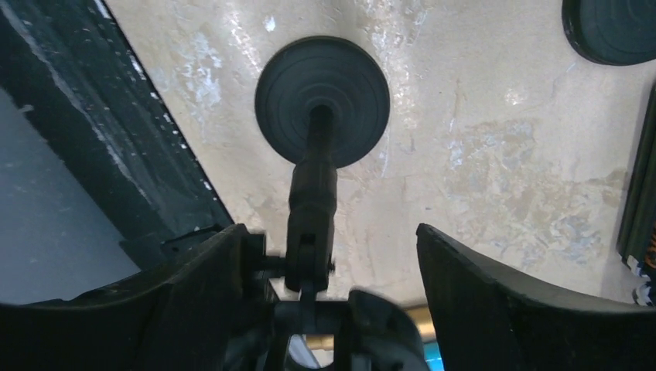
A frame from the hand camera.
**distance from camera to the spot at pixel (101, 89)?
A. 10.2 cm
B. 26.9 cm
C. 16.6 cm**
B. 26.9 cm

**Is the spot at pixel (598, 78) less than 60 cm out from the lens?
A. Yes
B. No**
A. Yes

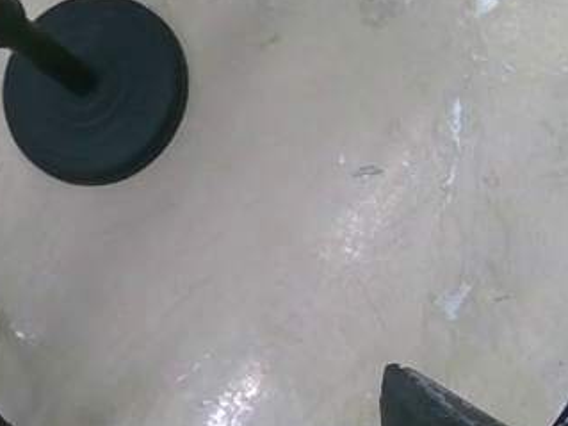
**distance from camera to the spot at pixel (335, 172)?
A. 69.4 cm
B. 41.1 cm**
B. 41.1 cm

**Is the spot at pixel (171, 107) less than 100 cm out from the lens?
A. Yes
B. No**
A. Yes

